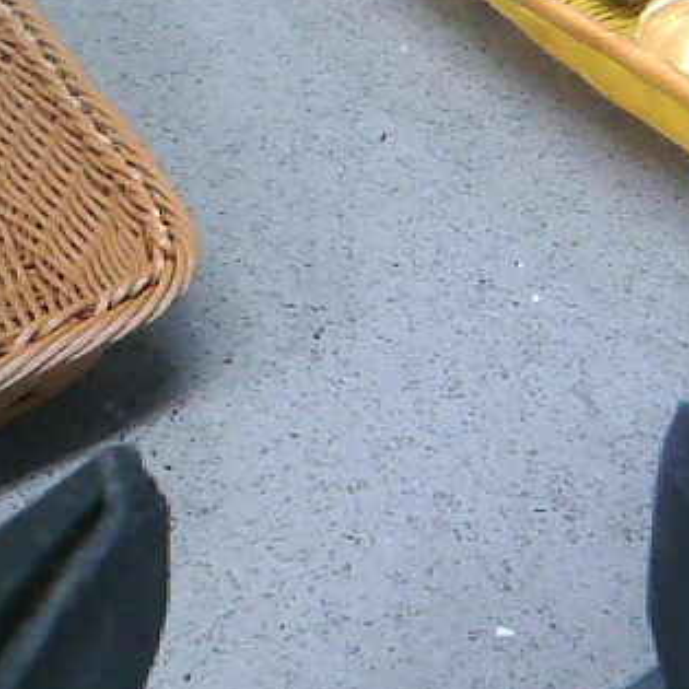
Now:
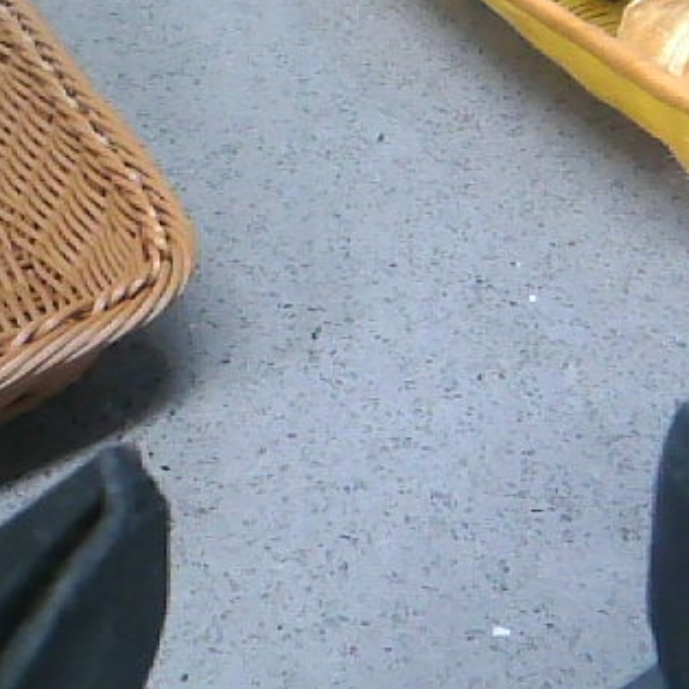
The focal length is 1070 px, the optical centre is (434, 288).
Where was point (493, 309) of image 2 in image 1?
[496, 309]
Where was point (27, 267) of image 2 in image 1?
[29, 267]
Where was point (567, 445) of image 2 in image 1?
[570, 445]
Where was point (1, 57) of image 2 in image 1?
[3, 57]
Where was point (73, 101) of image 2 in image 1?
[76, 101]
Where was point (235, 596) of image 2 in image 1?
[237, 595]
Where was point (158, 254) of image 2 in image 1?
[161, 254]
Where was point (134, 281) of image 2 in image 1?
[137, 280]
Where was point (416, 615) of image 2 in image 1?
[419, 615]
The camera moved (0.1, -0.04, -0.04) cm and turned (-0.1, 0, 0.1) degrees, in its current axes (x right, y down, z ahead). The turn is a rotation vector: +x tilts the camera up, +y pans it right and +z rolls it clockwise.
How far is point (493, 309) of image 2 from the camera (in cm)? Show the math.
Same point in image 1: (496, 309)
Lens distortion: small
With the camera's turn undone = (496, 309) rotated by (0.1, 0, -0.1) degrees = (496, 307)
Parallax in x = 496 - 493 = 3 px, too small to triangulate
Depth ≈ 40.3 cm
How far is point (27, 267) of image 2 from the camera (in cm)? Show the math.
Same point in image 1: (29, 267)
Lens distortion: small
With the camera's turn undone = (29, 267) rotated by (0.1, 0, -0.1) degrees = (29, 266)
Parallax in x = 29 - 27 = 2 px, too small to triangulate
Depth ≈ 38.8 cm
